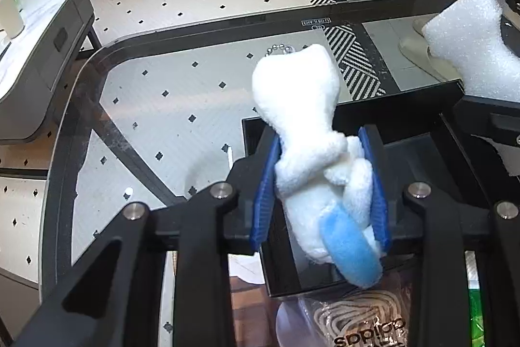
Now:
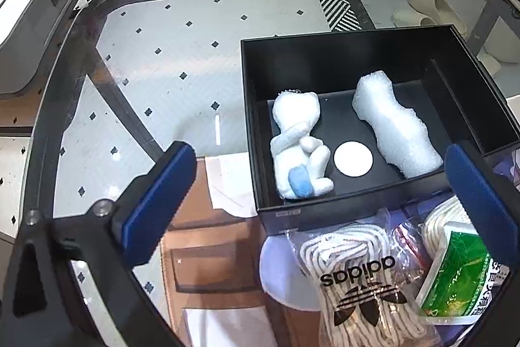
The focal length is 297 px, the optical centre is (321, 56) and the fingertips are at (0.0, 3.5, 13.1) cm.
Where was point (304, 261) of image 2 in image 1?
[319, 325]
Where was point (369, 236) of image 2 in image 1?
[379, 301]
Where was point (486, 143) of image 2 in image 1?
[496, 197]
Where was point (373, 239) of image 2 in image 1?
[383, 304]
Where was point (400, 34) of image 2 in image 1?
[410, 97]
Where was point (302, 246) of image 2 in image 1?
[315, 312]
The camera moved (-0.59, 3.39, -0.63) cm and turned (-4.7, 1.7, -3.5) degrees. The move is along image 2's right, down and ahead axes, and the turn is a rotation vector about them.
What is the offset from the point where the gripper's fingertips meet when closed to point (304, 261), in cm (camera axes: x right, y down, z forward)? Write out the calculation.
Same point in image 1: (319, 325)
Lens distortion: too large to triangulate
Depth by eye ≈ 15.0 cm
Right of the camera ≈ -1.0 cm
Down from the camera ≈ 12.5 cm
Offset = (right, down, depth) - fingertips = (-1.0, 12.5, 15.0) - (0.0, 3.5, 13.1) = (-1.0, 9.0, 1.9) cm
Between the fingers? no
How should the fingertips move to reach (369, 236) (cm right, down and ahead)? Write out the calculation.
Same point in image 1: (379, 301)
Lens distortion: too large to triangulate
Depth by eye ≈ 15.6 cm
Right of the camera ≈ 2.9 cm
Down from the camera ≈ 10.9 cm
Offset = (right, down, depth) - fingertips = (2.9, 10.9, 15.6) - (0.0, 3.5, 13.1) = (2.9, 7.4, 2.5) cm
Between the fingers? no
